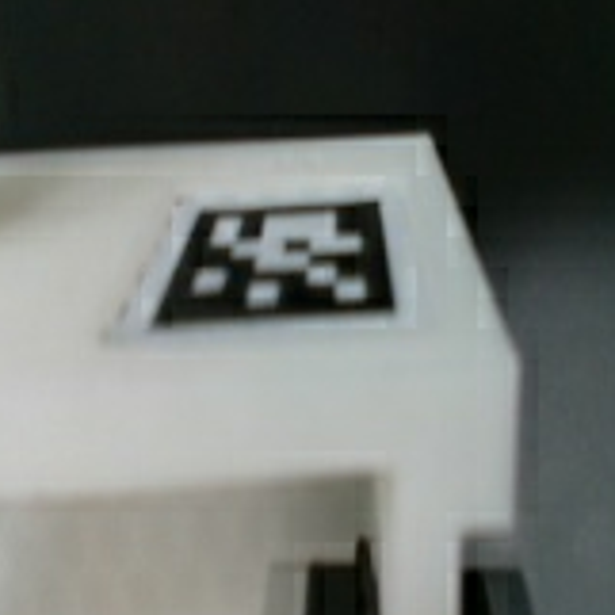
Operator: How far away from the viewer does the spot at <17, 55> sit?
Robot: 3.3 inches, roughly.
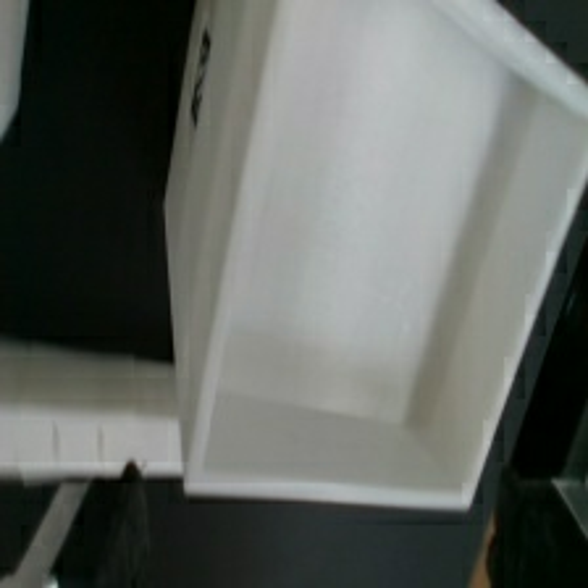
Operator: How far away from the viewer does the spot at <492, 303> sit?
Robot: 6.6 inches, roughly.
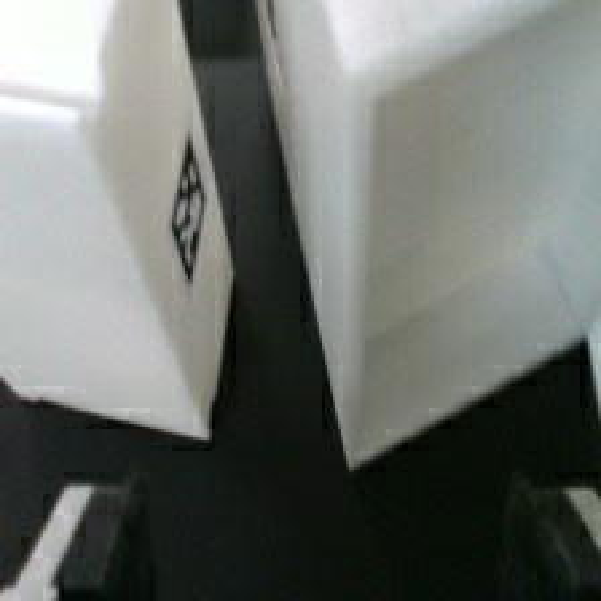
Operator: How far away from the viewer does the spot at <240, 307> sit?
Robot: 7.2 inches, roughly.
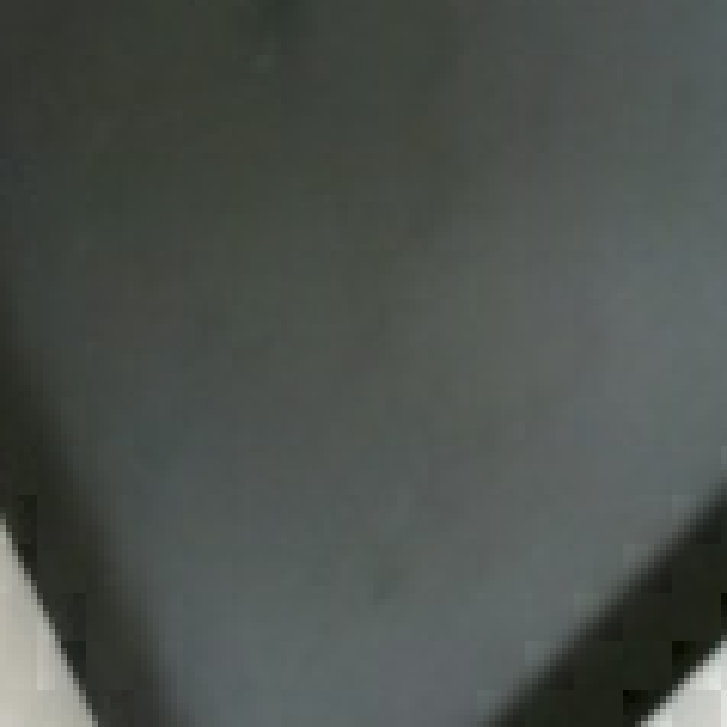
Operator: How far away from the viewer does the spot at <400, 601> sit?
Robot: 7.8 inches, roughly.
